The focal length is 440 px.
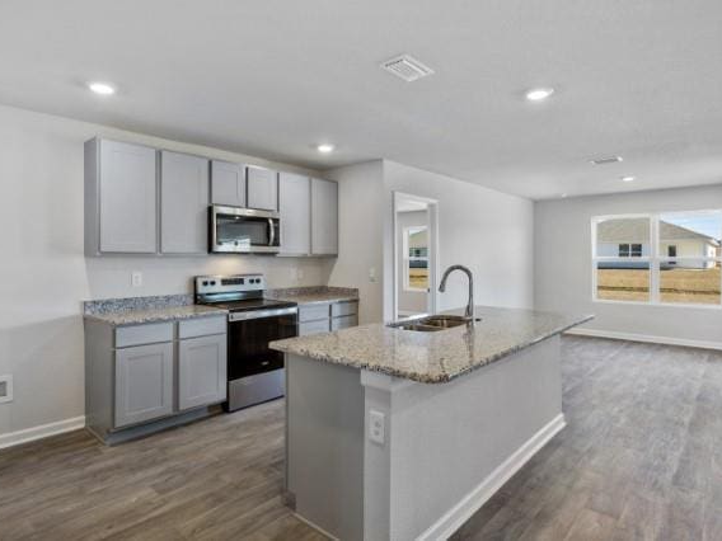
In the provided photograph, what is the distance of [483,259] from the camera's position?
6.43 metres

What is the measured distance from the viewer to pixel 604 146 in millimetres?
4085

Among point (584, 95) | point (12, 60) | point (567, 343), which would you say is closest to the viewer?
point (12, 60)

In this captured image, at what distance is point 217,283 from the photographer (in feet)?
13.7

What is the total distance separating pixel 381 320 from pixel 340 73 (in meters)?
2.73

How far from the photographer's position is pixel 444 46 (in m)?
2.19

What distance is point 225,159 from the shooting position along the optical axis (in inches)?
169

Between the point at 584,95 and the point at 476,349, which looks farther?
the point at 584,95

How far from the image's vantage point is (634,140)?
12.6 ft

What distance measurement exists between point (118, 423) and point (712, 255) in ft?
25.2

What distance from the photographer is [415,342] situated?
7.18ft

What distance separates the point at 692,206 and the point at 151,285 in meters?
7.15

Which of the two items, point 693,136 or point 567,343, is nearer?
point 693,136

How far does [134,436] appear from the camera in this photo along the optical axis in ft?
10.6

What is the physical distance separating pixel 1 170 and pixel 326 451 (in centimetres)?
298

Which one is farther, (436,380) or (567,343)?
(567,343)

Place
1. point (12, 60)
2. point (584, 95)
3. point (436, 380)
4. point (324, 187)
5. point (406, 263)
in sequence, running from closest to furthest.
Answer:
point (436, 380)
point (12, 60)
point (584, 95)
point (324, 187)
point (406, 263)

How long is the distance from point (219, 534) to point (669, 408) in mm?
3772

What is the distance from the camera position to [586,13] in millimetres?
1878

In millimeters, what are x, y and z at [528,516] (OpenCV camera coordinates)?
(856, 1259, 2225)

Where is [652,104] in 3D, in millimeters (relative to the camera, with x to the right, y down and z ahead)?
(2003, -1138, 2969)

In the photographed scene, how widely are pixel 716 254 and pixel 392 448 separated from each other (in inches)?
268

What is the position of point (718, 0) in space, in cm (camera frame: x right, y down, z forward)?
(148, -112, 178)
